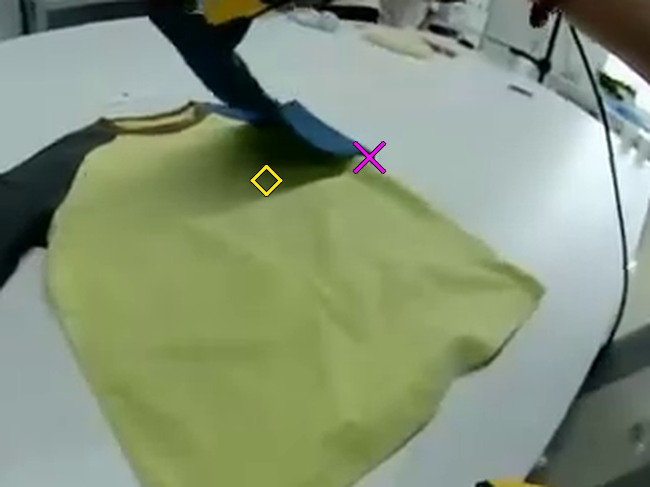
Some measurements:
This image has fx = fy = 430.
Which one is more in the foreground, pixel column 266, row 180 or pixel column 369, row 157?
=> Pixel column 266, row 180, I think.
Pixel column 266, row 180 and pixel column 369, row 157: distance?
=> They're about 14.0 cm apart.
